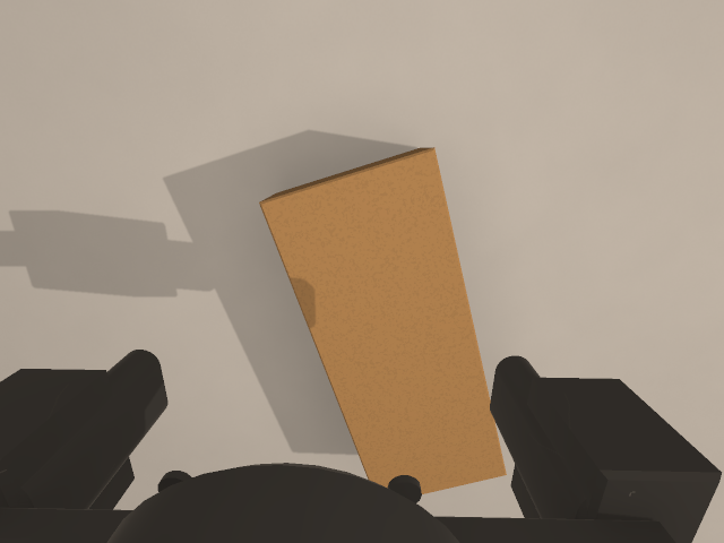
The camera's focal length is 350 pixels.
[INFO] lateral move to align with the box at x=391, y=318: Right: 22 mm
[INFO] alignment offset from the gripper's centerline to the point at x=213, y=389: Left: 72 mm, down: 57 mm
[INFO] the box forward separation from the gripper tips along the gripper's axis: 40 mm
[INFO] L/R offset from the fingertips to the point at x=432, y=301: Right: 38 mm
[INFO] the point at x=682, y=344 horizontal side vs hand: Right
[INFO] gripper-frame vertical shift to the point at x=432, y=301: Up: 9 mm
